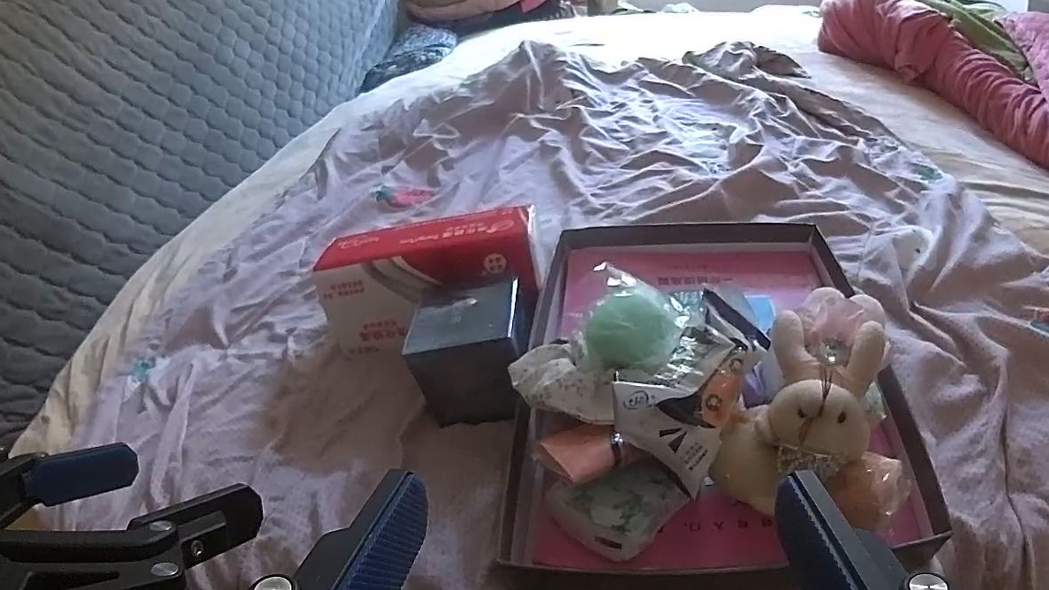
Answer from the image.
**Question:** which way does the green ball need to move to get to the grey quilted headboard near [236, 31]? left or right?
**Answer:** Left

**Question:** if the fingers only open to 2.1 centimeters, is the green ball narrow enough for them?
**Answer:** Nope

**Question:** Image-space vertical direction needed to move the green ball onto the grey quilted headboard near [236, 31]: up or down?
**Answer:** Up

